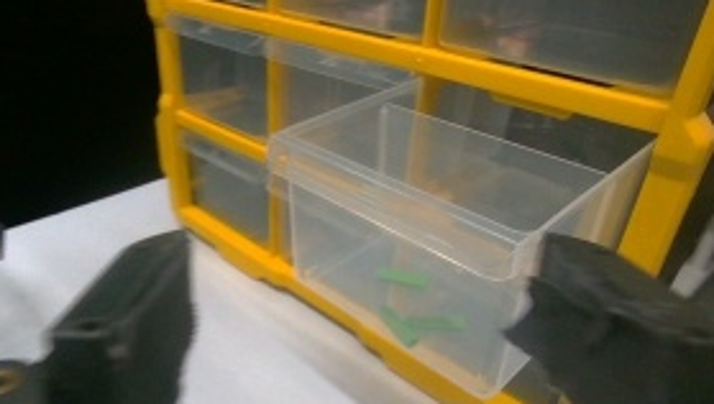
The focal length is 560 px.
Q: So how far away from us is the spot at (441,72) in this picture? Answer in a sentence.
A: The distance from the camera to the spot at (441,72) is 0.295 meters.
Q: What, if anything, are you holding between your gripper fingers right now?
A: Nothing clearly held.
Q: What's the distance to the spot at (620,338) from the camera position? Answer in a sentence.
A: In this image, the depth of the spot at (620,338) is roughly 0.078 meters.
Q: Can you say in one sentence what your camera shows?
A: A yellow-framed cabinet with clear plastic drawers stands on a white surface, with one drawer pulled out and a few green pieces visible in it.
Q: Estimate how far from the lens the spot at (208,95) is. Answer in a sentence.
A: Seen from the camera, the spot at (208,95) lies at a depth of 0.449 meters.
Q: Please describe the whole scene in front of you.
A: A storage unit with a yellow frame and several see-through drawers sits on a white surface, against a dark background on the left. One of the lower drawers is pulled out, and some small flat green pieces can be seen through its front. My two dark gripper fingers show at the lower left and right of the view.
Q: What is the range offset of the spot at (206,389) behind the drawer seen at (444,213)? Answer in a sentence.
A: Compared with the drawer seen at (444,213), the spot at (206,389) is farther from the lens by 0.163 meters.
